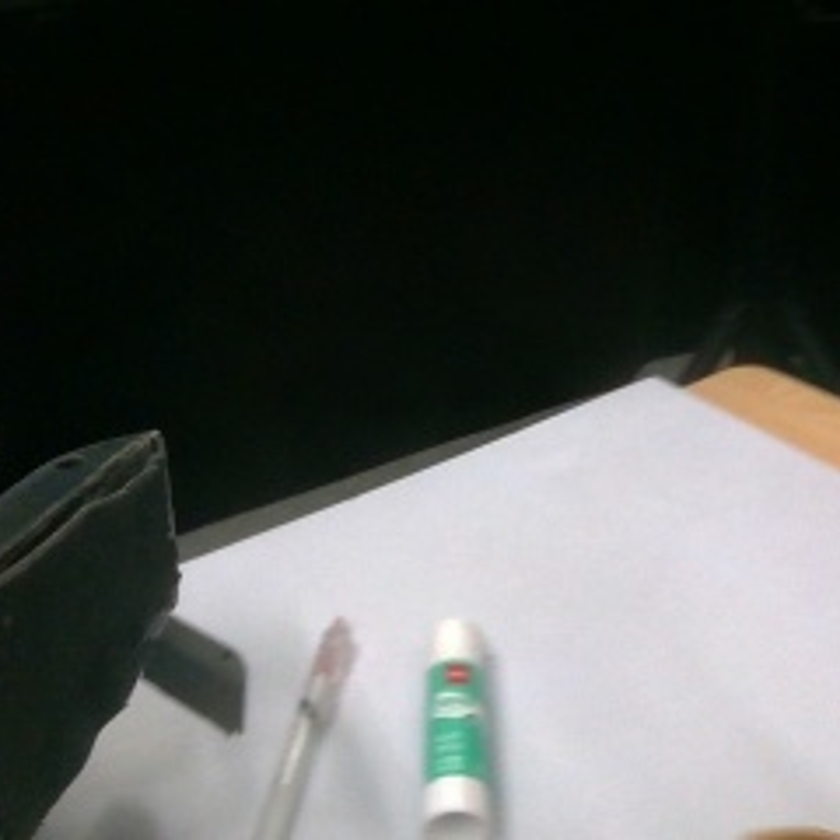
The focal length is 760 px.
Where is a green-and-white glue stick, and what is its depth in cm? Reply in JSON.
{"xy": [460, 719], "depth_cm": 30.6}
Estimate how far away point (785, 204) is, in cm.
140.0
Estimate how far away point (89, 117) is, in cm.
89.6
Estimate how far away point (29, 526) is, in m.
0.07
